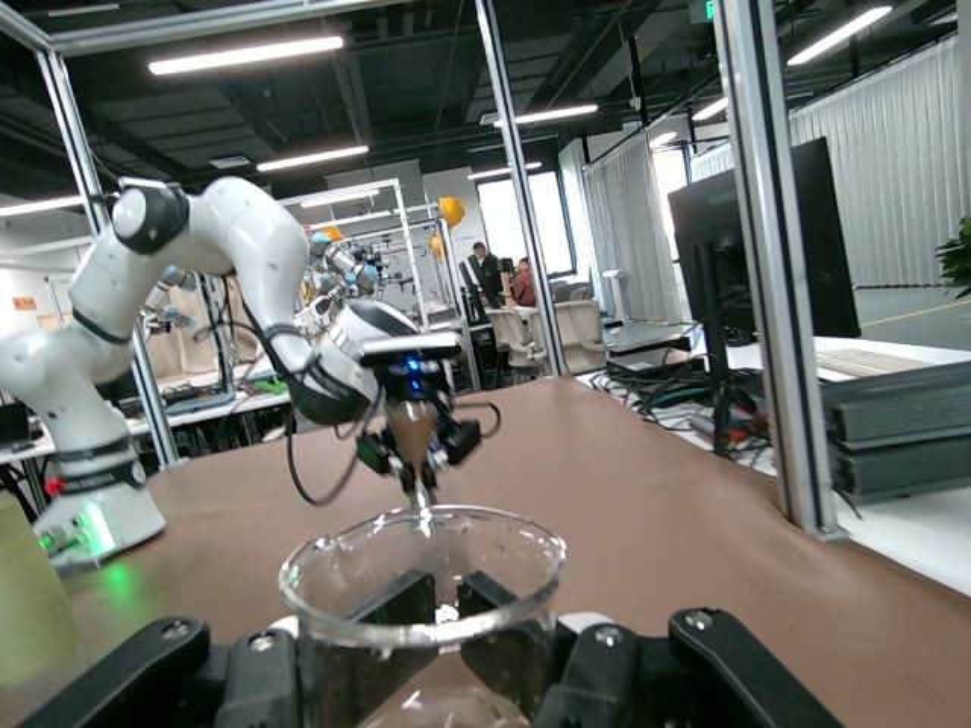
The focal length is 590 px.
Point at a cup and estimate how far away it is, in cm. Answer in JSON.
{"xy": [422, 607], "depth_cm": 13.4}
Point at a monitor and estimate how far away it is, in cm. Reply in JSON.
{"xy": [706, 205], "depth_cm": 120.4}
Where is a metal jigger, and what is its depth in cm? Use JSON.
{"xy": [410, 417], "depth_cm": 64.3}
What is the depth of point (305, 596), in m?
0.115
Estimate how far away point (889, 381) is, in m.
0.728
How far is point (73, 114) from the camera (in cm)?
150.0
